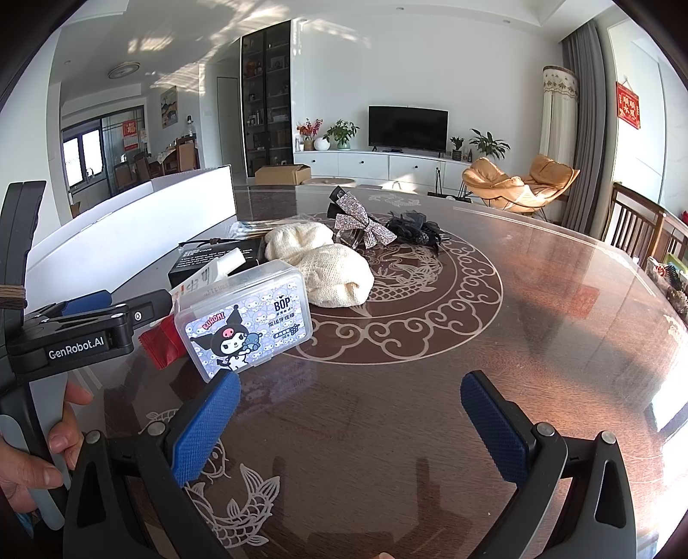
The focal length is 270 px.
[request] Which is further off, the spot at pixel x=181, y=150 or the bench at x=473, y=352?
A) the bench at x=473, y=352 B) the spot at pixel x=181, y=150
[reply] B) the spot at pixel x=181, y=150
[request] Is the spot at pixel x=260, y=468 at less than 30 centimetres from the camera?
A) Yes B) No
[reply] A) Yes
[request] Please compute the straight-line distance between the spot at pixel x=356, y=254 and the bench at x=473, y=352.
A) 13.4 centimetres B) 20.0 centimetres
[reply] A) 13.4 centimetres
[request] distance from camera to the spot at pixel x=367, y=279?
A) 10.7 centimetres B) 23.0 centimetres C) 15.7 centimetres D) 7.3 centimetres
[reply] B) 23.0 centimetres
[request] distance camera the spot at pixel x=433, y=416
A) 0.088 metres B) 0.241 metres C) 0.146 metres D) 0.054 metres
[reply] C) 0.146 metres
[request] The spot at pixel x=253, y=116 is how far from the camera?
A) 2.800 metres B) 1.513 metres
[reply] A) 2.800 metres
